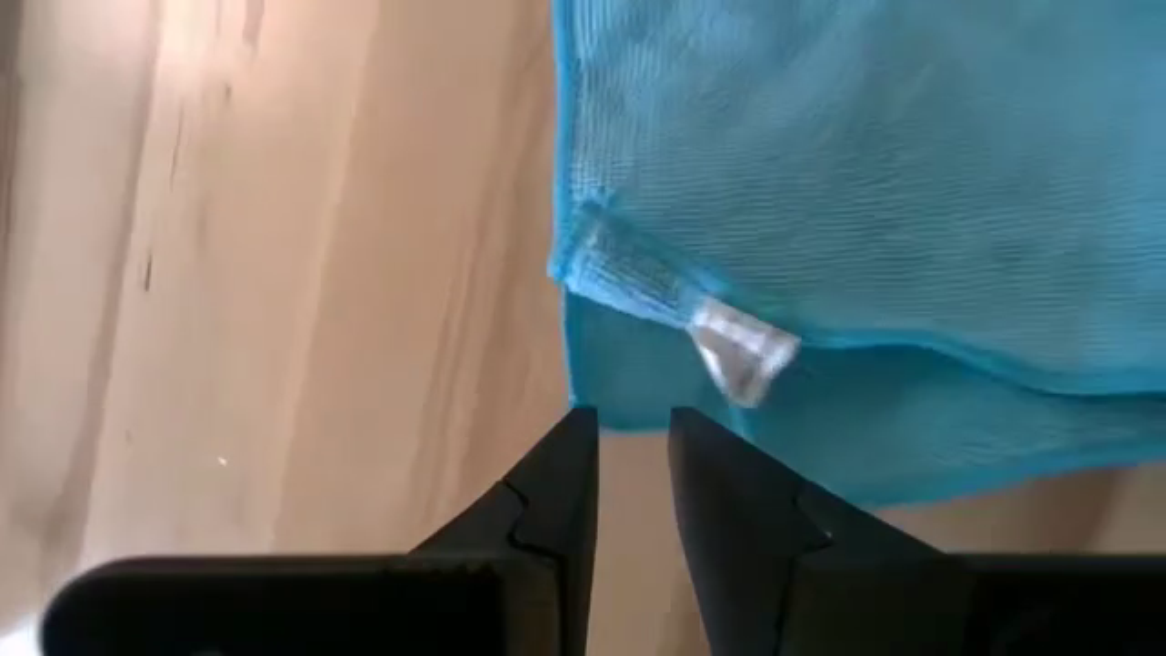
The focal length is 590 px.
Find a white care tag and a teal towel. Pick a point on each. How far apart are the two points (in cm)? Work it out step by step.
White care tag: at (747, 348), depth ≈ 12.9 cm
Teal towel: at (864, 166), depth ≈ 13.3 cm
Difference across the image ≈ 5.0 cm
Depth difference = 13.3 - 12.9 = 0.4 cm
Total distance = √(difference across the image² + depth difference²) = √(5.0² + 0.4²) = 5.0 cm
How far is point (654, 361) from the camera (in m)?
0.14
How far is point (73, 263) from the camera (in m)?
0.22
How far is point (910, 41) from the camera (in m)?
0.13
